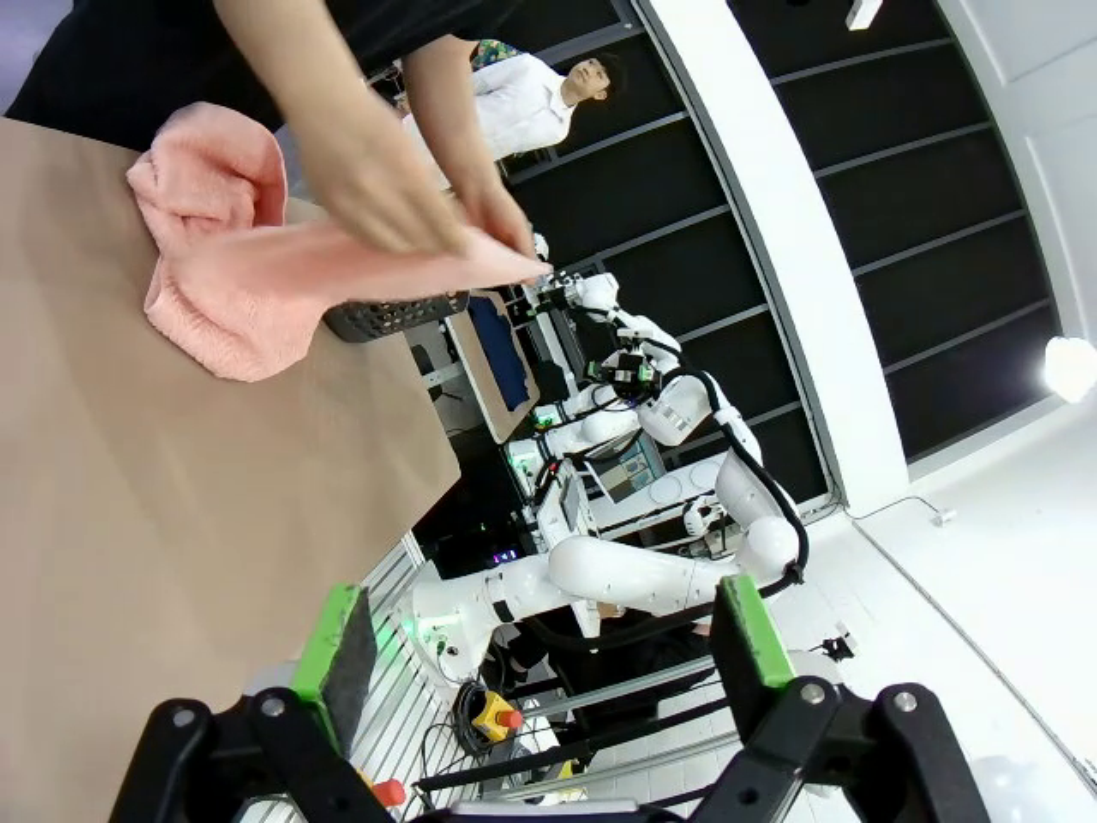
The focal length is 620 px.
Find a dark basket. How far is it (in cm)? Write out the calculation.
Pixel: (355, 321)
Opposite edges: (328, 324), (456, 313)
Size in pixels = √((456 - 328)² + (324 - 313)²) = 128 px
Actual size ≈ 20.7 cm
Depth = focal length × actual size / size in pixels = 620 × 20.7 / 128 = 100.3 cm
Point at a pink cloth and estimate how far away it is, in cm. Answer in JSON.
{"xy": [245, 283], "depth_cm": 58.0}
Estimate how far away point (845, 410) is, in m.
4.12
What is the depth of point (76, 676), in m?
0.32
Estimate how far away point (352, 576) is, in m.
0.75
